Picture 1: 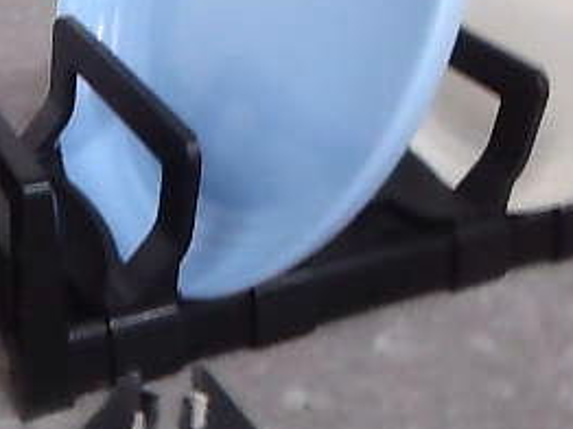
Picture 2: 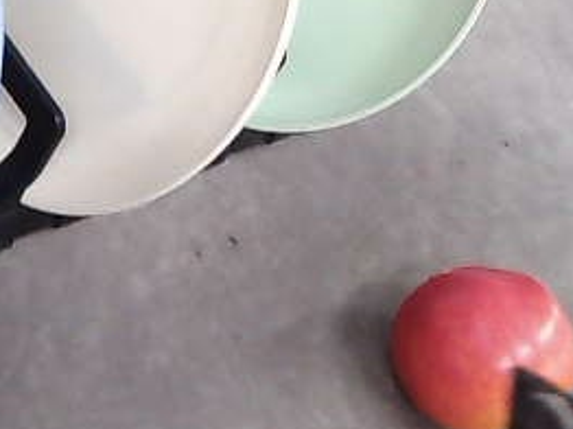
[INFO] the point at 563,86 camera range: 76.1 cm
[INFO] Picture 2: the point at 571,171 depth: 69.7 cm
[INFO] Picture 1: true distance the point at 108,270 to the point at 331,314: 8.0 cm
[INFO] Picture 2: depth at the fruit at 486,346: 45.4 cm
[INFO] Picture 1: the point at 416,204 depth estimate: 37.7 cm
